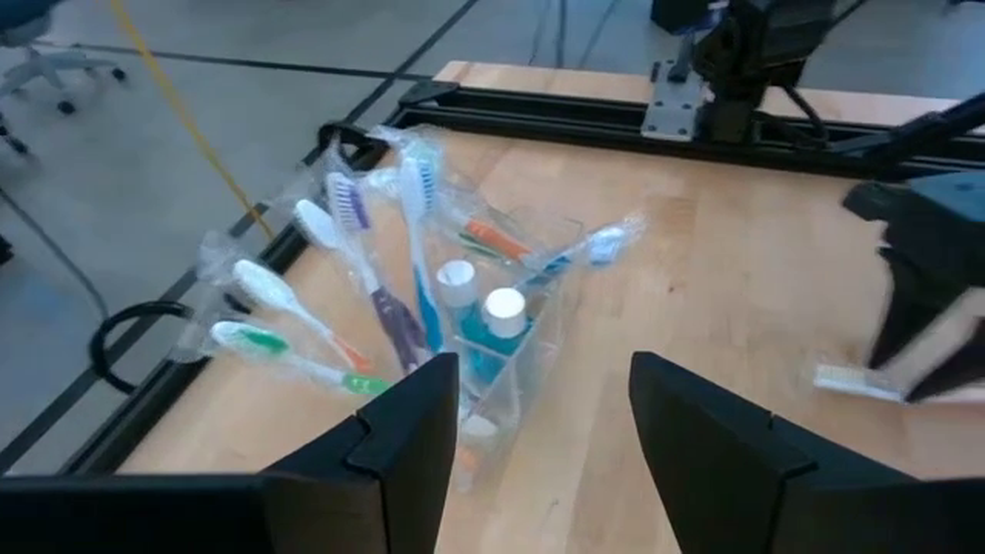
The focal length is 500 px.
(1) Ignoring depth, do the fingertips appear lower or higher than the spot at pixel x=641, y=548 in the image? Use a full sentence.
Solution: The fingertips are higher in the image.
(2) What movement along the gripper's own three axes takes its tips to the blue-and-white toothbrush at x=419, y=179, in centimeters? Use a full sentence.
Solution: The fingertips will meet the blue-and-white toothbrush at x=419, y=179 after a gripper-frame move of 4.7 centimeters to the left, 2.1 centimeters up and 14.2 centimeters forward.
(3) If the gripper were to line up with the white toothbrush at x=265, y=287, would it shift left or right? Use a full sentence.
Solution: To reach the white toothbrush at x=265, y=287, the hand has to go left.
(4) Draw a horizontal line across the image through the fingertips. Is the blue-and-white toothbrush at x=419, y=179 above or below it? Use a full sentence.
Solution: In the image, the blue-and-white toothbrush at x=419, y=179 is above the fingertips.
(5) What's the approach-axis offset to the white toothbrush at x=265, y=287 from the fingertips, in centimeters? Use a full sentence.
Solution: Ignoring sideways offset, the white toothbrush at x=265, y=287 is ahead of the fingertips along the gripper's axis by 12.3 centimeters.
